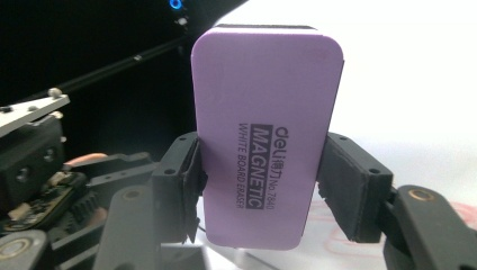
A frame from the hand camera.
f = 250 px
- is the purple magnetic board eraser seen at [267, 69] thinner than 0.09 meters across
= yep
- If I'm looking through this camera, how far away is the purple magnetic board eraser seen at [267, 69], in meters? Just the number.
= 0.078
